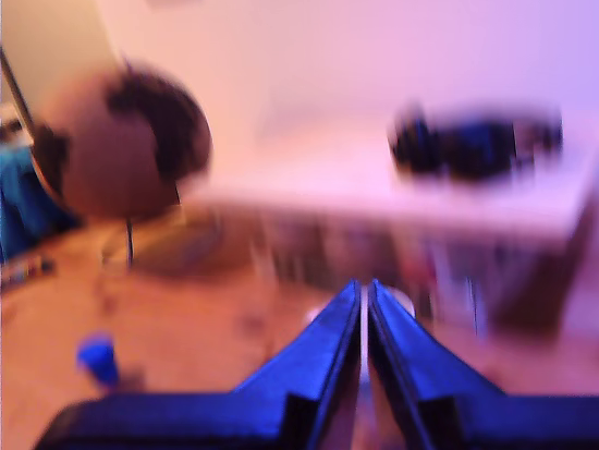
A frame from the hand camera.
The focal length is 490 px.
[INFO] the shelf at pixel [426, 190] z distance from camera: 19.1 inches
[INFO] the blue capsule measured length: 1.9 inches
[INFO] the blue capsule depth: 19.5 inches
